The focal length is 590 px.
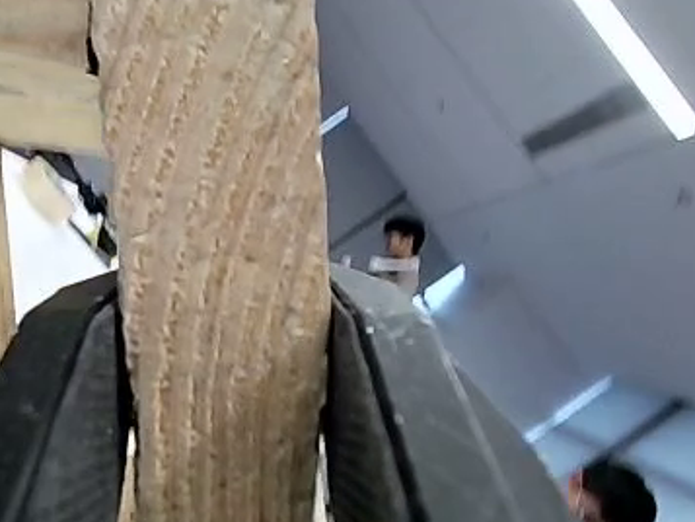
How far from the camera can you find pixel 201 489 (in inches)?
3.02

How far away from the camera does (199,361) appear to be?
0.075m

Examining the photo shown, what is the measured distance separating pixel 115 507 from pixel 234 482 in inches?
0.62

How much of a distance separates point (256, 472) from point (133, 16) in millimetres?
62

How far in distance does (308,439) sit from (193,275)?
2.7cm

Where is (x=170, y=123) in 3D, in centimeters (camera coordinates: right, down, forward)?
(-2.3, -1.8, 7.3)

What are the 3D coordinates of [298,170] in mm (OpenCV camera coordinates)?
(-6, -12, 77)

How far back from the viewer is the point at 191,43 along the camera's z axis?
7.4cm

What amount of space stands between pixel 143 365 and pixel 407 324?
3.4 centimetres

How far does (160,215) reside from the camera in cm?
7.3

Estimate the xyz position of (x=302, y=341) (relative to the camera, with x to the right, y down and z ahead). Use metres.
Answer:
(-0.006, 0.011, 0.078)

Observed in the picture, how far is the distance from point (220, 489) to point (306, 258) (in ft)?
0.109

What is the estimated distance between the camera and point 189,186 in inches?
2.90

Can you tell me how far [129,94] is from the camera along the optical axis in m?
0.072

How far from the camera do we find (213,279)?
0.075 metres

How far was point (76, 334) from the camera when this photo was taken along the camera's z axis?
69mm

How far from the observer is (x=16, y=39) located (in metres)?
0.085

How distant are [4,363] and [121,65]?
40mm
